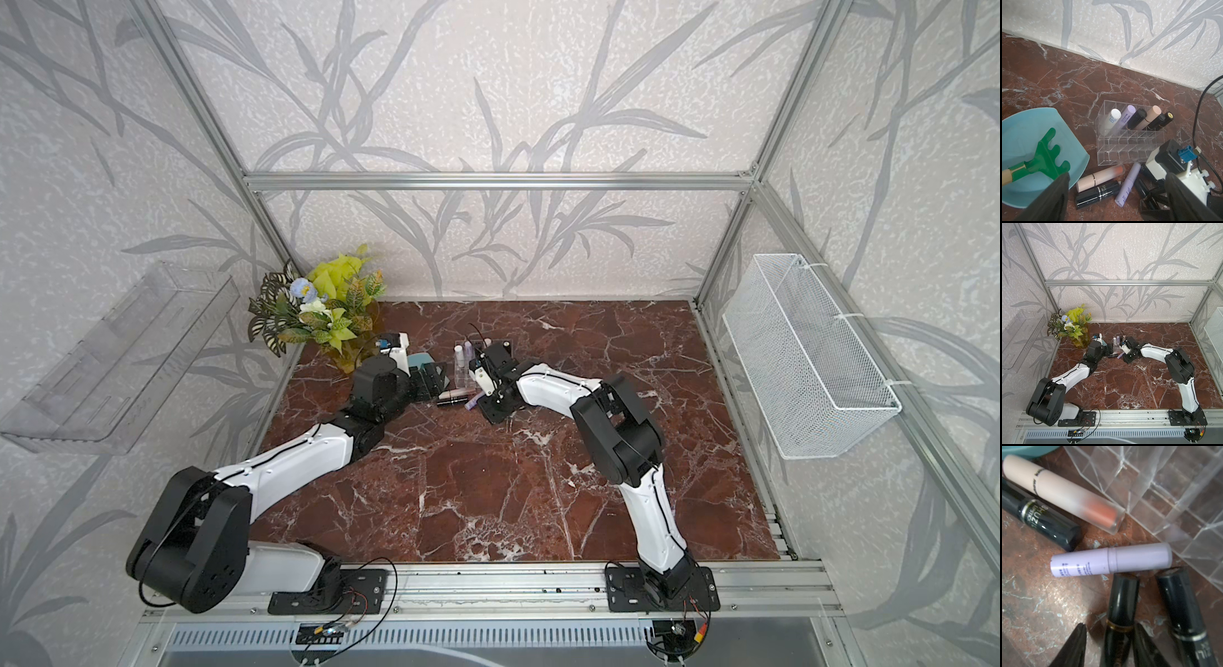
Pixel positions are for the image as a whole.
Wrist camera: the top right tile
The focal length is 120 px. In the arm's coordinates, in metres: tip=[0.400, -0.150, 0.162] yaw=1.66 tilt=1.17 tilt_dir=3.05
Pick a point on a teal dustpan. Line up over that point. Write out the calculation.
Teal dustpan: at (1017, 137)
Where the gripper would land: (1081, 196)
Gap right in the picture ≈ -0.119 m
Gap up in the picture ≈ 0.075 m
Picture right, in the arm's axes = (cos(yaw), sin(yaw)) = (cos(1.66), sin(1.66)) = (-0.089, 0.996)
Picture up, in the arm's axes = (-sin(yaw), cos(yaw)) = (-0.996, -0.089)
Move = gap right × picture right + gap up × picture up = -0.119 × (-0.089, 0.996) + 0.075 × (-0.996, -0.089) = (-0.064, -0.125) m
Target = tip + move = (0.400, -0.150) + (-0.064, -0.125) = (0.336, -0.275) m
Length of the move = √((-0.064)² + (-0.125)²) = 0.140 m
Already lined up (within 0.02 m)? 0.140 ≥ 0.02, so no
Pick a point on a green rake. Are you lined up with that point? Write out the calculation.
Green rake: at (1043, 159)
Where the gripper would land: (1081, 196)
Gap right in the picture ≈ -0.068 m
Gap up in the picture ≈ 0.045 m
Picture right, in the arm's axes = (cos(yaw), sin(yaw)) = (cos(1.66), sin(1.66)) = (-0.089, 0.996)
Picture up, in the arm's axes = (-sin(yaw), cos(yaw)) = (-0.996, -0.089)
Move = gap right × picture right + gap up × picture up = -0.068 × (-0.089, 0.996) + 0.045 × (-0.996, -0.089) = (-0.039, -0.072) m
Target = tip + move = (0.400, -0.150) + (-0.039, -0.072) = (0.361, -0.222) m
Length of the move = √((-0.039)² + (-0.072)²) = 0.082 m
Lined up (within 0.02 m)? 0.082 ≥ 0.02, so no
